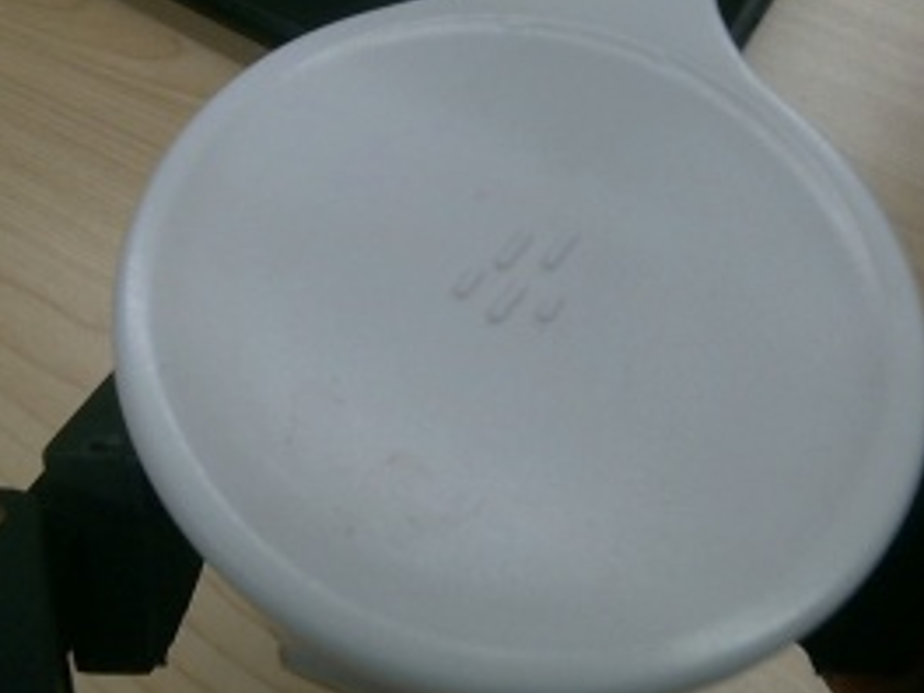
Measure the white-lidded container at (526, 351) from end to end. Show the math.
Real span ≈ 6.9 cm
Edges: (354, 20), (688, 687)
Apparent span = √((688 - 354)² + (687 - 20)²) = 746 px
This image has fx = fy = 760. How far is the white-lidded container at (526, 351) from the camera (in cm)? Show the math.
Distance = focal length · real span / apparent span = 760 · 6.9 / 746 = 7.0 cm
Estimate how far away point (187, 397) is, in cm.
6.2
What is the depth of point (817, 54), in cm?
25.9
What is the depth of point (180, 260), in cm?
6.8
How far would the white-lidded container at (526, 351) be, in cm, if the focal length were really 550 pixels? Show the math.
Distance = focal length · real span / apparent span = 550 · 6.9 / 746 = 5.1 cm
